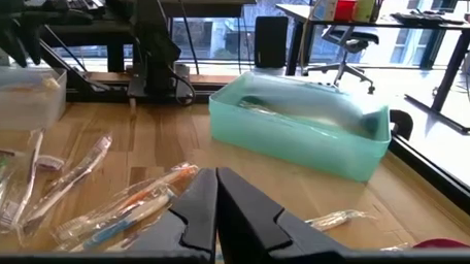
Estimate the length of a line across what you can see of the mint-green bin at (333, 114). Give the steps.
True size ≈ 25.3 cm
Edges: (212, 95), (387, 145)
Size in pixels = √((387 − 212)² + (145 − 95)²) = 182 px
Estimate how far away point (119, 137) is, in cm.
52.4
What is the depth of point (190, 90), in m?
0.66
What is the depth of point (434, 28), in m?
2.25
